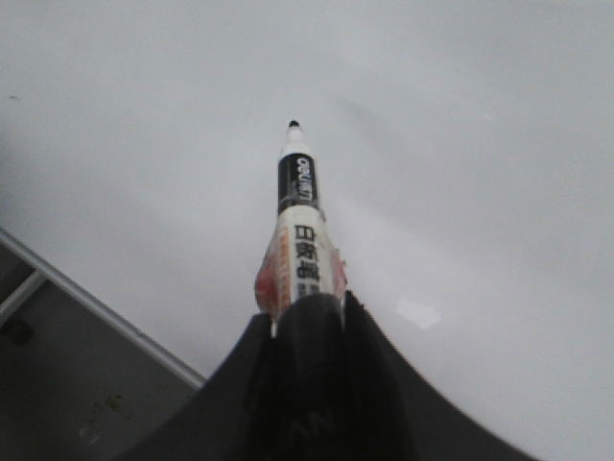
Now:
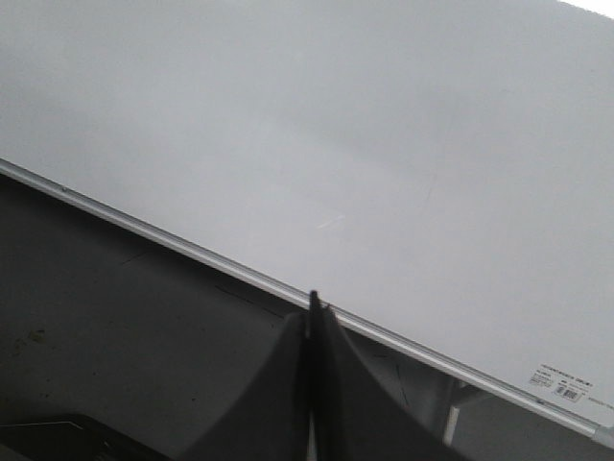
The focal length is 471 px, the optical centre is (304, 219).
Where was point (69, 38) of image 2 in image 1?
[162, 178]
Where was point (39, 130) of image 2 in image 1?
[120, 265]
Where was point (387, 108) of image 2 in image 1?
[611, 357]
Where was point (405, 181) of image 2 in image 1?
out of view
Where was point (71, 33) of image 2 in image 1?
[164, 172]
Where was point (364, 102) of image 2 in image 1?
[570, 339]
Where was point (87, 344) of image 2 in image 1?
[161, 417]
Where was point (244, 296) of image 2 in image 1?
hidden
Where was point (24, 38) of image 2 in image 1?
[112, 168]
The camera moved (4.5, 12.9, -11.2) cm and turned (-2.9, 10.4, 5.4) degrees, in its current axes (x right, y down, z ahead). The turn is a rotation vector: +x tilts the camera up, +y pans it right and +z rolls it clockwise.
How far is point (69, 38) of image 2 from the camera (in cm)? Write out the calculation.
Same point in image 1: (162, 178)
Lens distortion: small
Without the rotation = (162, 178) rotated by (2.9, -10.4, -5.4) degrees = (56, 169)
Shift in y = 169 - 38 = 131 px
Pixels from centre = 169 - 219 = -50 px
Depth = (focal length * move down - pixels from centre * move ahead) / shift = (471 * 12.9 - (-50) * (-11.2)) / 131 = (6075.9 - 560) / 131 = 5515.9 / 131 = 42.1 cm
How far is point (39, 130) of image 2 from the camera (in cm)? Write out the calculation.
Same point in image 1: (120, 265)
Lens distortion: small
Without the rotation = (120, 265) rotated by (2.9, -10.4, -5.4) degrees = (19, 267)
Shift in y = 267 - 130 = 137 px
Pixels from centre = 267 - 219 = 48 px
Depth = (focal length * move down - pixels from centre * move ahead) / shift = (471 * 12.9 - 48 * (-11.2)) / 137 = (6075.9 - (-537.6)) / 137 = 6613.5 / 137 = 48.3 cm
